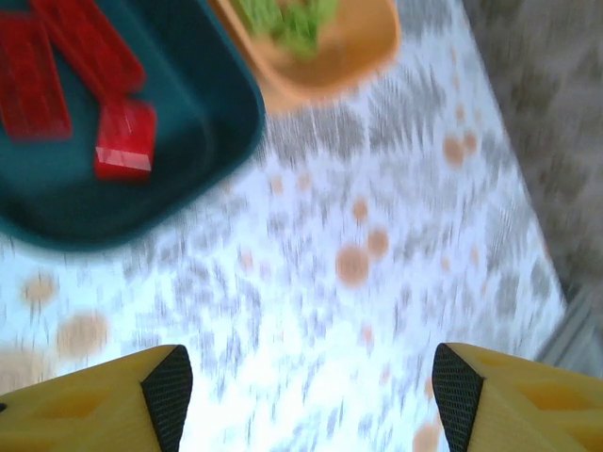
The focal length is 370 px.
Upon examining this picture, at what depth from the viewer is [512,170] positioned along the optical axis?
52.1 centimetres

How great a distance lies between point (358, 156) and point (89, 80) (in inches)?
9.29

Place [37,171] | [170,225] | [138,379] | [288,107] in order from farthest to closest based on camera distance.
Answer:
[288,107] > [170,225] > [37,171] > [138,379]

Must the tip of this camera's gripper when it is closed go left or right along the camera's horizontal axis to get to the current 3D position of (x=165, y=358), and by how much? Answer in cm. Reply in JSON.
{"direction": "left", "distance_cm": 3.3}

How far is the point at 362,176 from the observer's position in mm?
367

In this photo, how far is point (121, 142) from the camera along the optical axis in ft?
0.76

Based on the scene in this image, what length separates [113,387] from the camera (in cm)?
6.9

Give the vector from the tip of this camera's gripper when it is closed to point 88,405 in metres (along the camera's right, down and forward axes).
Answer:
(-0.044, 0.001, -0.022)

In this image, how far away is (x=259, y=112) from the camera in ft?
0.78

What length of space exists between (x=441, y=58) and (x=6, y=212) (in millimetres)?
474

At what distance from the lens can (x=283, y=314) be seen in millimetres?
304

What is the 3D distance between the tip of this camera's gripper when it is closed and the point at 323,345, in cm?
23.8

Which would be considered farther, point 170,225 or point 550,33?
point 550,33

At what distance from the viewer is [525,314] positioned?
49.8cm

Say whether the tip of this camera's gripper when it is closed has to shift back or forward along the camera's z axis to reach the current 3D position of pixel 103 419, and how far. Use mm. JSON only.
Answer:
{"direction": "back", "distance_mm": 35}

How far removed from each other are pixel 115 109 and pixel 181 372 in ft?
0.67

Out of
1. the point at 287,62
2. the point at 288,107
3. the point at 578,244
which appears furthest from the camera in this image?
the point at 578,244

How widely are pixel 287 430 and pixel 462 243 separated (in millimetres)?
289

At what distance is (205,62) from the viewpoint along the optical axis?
248mm

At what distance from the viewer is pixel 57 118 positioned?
214 millimetres

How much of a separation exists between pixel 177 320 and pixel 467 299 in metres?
0.34

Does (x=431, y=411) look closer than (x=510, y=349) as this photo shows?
Yes

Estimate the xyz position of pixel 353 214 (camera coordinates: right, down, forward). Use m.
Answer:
(0.047, -0.012, 0.356)

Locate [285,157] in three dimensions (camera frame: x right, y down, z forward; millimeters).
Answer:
(-17, -60, 322)

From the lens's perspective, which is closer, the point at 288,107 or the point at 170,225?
the point at 170,225

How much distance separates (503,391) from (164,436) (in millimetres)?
70

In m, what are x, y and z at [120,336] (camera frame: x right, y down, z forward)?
(-0.121, 0.072, 0.239)
